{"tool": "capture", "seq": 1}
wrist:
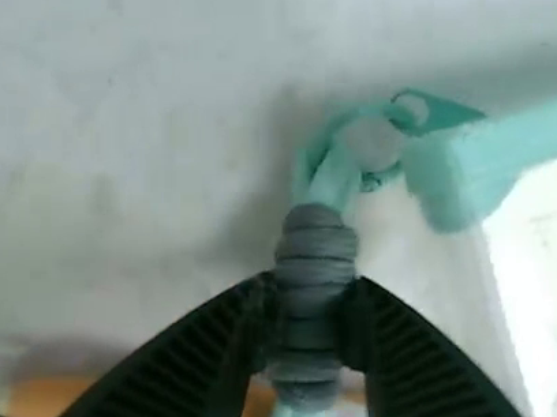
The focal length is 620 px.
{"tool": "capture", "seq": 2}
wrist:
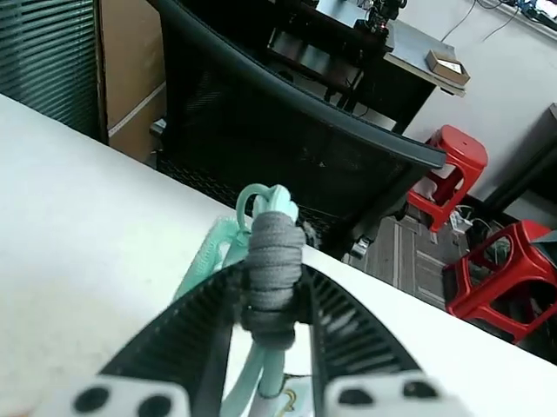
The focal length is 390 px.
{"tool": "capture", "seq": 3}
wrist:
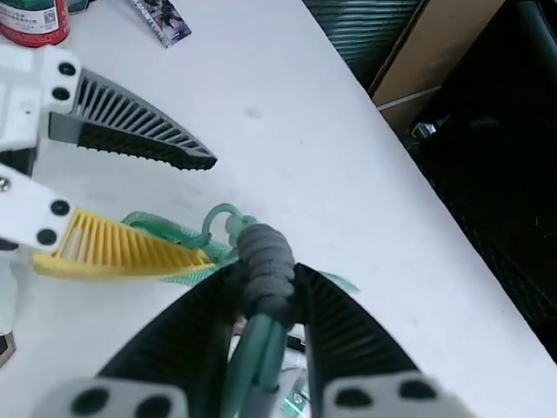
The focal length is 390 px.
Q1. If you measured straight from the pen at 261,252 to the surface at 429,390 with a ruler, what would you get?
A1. 0.064 meters

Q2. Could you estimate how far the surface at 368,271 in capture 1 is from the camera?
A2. 0.160 meters

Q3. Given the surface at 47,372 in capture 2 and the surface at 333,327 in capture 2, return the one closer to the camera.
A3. the surface at 333,327 in capture 2

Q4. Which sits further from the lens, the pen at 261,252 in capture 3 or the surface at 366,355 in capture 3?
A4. the pen at 261,252 in capture 3

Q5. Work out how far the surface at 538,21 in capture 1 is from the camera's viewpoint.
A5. 0.162 meters

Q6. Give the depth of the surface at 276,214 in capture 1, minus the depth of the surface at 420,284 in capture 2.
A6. -1.624 meters

